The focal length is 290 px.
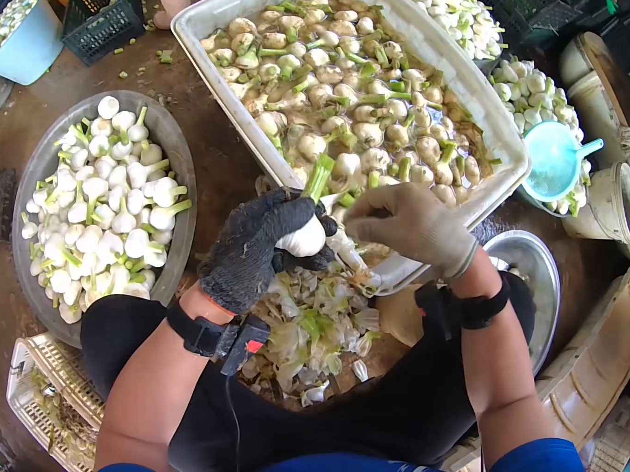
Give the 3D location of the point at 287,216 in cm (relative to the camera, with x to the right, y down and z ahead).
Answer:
(-2.2, -1.6, 23.3)

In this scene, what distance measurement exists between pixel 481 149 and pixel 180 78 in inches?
35.69

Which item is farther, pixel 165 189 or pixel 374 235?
pixel 165 189

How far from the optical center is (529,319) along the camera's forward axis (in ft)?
0.95

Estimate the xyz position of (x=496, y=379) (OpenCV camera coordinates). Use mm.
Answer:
(197, 147, 229)

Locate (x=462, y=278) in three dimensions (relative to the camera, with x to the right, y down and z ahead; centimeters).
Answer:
(14.3, 3.8, 24.6)

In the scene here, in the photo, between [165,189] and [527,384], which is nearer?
[527,384]

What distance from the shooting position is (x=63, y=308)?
505 millimetres

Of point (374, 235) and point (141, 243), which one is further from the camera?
point (141, 243)

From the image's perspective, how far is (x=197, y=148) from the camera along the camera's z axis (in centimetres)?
74.0

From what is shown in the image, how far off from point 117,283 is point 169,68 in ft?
2.41

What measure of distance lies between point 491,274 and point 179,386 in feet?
1.08

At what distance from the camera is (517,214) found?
34.30 inches

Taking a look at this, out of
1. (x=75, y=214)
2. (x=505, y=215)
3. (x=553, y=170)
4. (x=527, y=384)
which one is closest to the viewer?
(x=527, y=384)

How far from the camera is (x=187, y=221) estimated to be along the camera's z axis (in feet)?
1.81

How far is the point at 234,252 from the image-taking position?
0.752ft

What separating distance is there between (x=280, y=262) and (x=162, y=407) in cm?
20.0

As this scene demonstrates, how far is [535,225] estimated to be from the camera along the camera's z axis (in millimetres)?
876

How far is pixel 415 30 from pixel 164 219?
730mm

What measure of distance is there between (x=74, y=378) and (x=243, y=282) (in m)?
0.72

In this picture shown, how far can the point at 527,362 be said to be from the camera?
8.94 inches

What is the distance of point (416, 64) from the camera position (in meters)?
0.57

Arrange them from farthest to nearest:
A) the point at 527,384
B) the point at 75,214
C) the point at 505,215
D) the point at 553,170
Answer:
1. the point at 505,215
2. the point at 553,170
3. the point at 75,214
4. the point at 527,384
